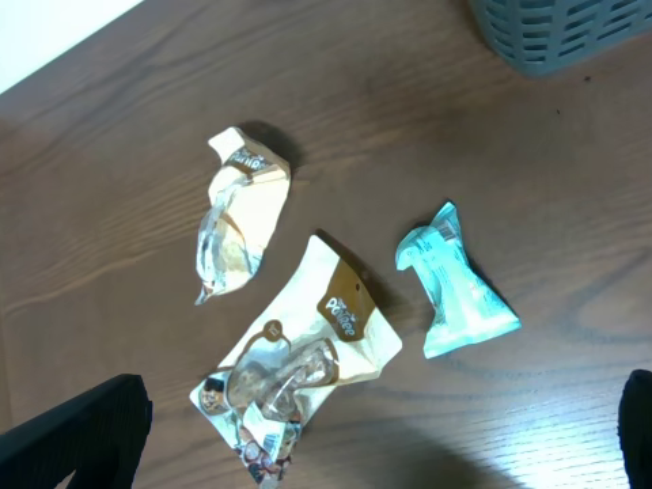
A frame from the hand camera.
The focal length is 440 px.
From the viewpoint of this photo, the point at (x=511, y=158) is 15.9 inches away.
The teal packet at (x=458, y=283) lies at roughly 14.5 inches from the camera.
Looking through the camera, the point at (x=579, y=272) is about 14.6 inches away.
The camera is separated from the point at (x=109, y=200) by 23.8 inches.
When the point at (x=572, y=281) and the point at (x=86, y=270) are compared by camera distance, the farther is the point at (x=86, y=270).
